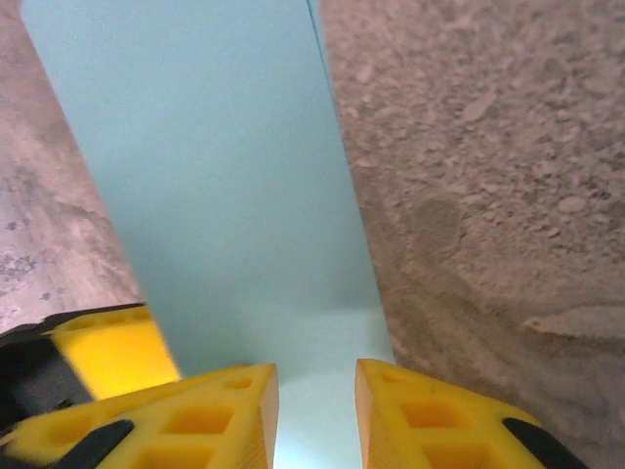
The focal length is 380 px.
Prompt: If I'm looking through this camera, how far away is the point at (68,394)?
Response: It's about 14.5 centimeters away.

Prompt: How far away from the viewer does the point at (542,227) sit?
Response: 6.1 centimeters from the camera.

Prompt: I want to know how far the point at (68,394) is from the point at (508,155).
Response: The distance is about 16.8 centimeters.

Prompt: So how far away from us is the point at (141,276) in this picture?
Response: The point at (141,276) sits about 13.3 centimeters away.

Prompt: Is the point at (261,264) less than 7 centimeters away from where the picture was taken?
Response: no

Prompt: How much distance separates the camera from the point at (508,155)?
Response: The depth is 6.1 centimeters.

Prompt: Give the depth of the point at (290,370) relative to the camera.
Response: About 11.9 centimeters.

